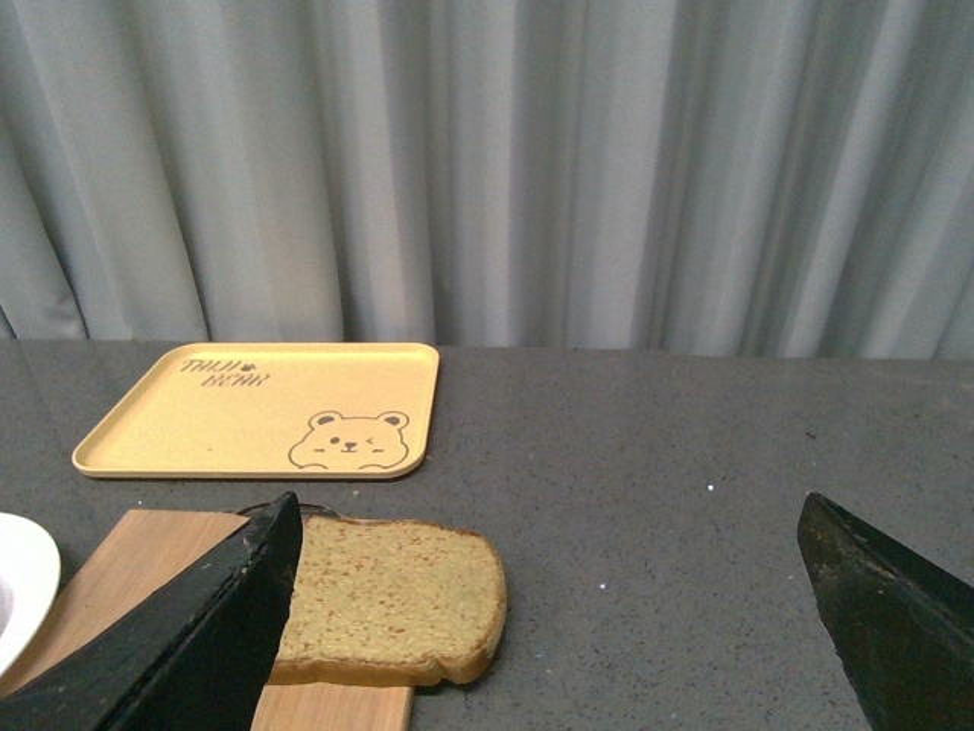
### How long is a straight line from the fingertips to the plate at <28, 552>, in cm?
Approximately 44.9 centimetres.

